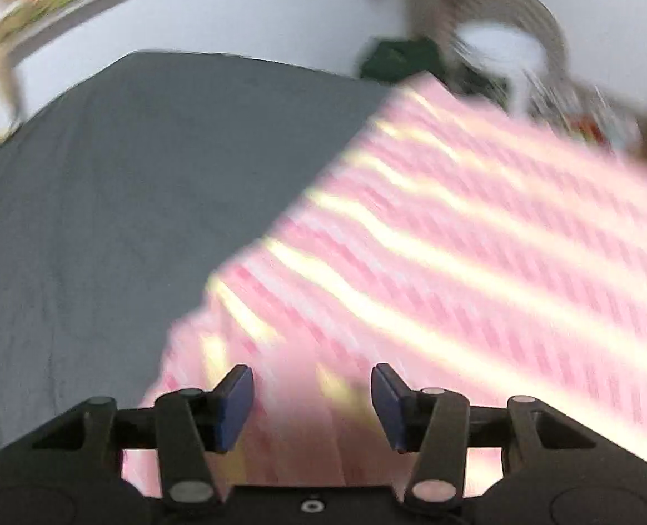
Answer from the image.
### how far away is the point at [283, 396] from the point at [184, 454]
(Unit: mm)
149

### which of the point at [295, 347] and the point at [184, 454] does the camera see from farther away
point at [295, 347]

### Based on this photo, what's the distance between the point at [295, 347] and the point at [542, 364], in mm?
138

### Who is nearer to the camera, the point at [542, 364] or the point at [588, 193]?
point at [542, 364]

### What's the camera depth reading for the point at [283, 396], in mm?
210

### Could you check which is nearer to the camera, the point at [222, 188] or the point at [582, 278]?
point at [582, 278]

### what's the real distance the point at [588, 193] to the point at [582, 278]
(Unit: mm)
86

